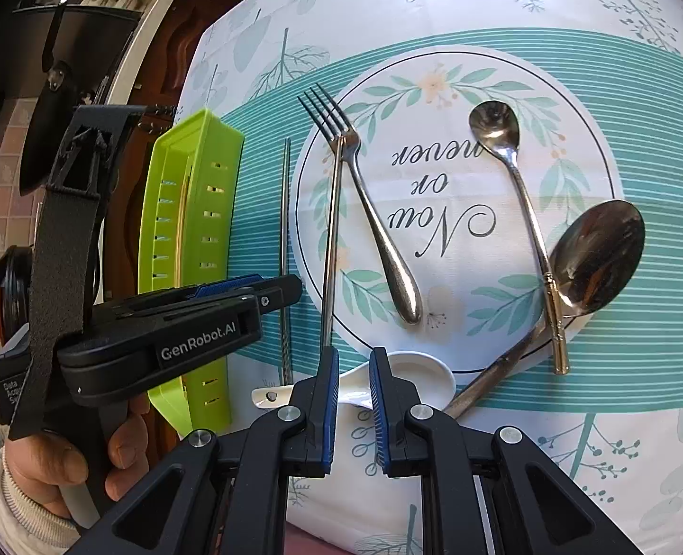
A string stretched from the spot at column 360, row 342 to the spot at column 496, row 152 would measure 130 mm.
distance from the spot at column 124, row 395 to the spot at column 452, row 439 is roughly 96 mm
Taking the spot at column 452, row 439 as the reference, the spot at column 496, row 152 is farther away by 59 mm.
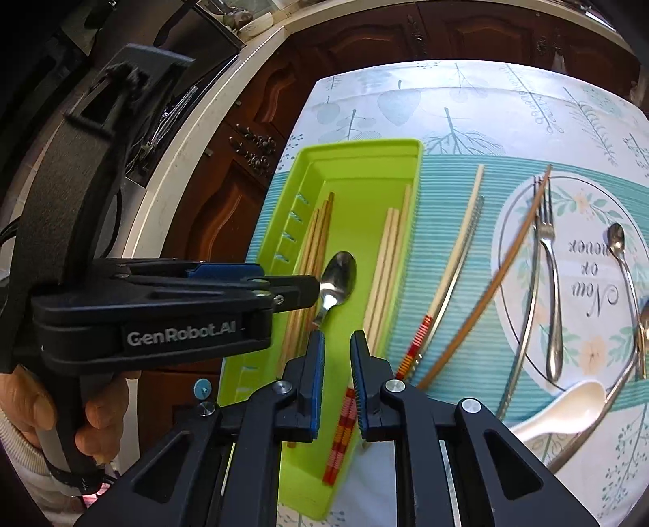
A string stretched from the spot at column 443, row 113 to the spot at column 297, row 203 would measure 197 mm.
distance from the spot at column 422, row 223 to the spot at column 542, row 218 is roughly 109 mm
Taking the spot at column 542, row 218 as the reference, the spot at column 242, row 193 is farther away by 248 mm.
